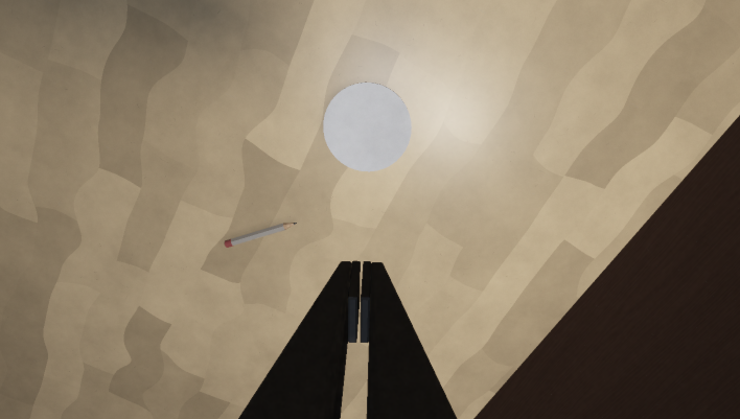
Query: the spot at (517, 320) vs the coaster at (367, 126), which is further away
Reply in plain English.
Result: Of the spot at (517, 320) and the coaster at (367, 126), the one with the larger depth is the spot at (517, 320).
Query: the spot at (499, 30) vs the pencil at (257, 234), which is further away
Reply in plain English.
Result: Of the spot at (499, 30) and the pencil at (257, 234), the one with the larger depth is the pencil at (257, 234).
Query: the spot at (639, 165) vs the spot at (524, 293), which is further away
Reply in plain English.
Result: Of the spot at (639, 165) and the spot at (524, 293), the one with the larger depth is the spot at (524, 293).
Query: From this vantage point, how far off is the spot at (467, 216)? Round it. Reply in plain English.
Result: In this image, the depth of the spot at (467, 216) is roughly 42 centimeters.
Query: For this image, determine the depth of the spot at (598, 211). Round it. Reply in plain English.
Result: In this image, the depth of the spot at (598, 211) is roughly 41 centimeters.
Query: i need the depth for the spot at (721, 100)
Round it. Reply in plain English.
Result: The depth at the spot at (721, 100) is 36 centimeters.
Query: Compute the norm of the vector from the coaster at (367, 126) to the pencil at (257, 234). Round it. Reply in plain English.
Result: The distance of the coaster at (367, 126) from the pencil at (257, 234) is about 17 centimeters.
